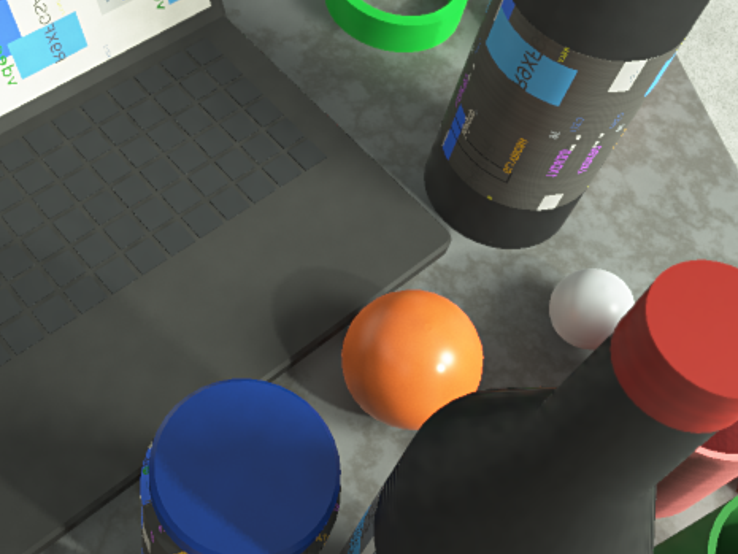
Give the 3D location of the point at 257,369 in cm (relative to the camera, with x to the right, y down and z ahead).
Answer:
(-5.6, 4.6, 49.1)

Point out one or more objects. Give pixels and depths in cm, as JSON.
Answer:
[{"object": "ball", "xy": [589, 307], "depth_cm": 51.5}, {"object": "jar", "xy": [237, 499], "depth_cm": 34.9}]

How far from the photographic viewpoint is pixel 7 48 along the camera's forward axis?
0.52 meters

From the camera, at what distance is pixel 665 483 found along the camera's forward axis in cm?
46.5

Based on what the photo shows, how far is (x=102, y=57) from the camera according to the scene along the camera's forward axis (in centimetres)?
55.8

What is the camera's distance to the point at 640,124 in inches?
25.18

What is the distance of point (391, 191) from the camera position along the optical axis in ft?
1.84

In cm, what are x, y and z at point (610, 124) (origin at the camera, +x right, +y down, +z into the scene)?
(11.4, -7.3, 48.4)

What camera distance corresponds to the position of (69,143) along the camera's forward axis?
1.761ft

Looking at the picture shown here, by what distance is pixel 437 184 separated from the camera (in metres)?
0.56

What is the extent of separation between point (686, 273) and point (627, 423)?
3.3 centimetres

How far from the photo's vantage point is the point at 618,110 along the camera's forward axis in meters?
0.47
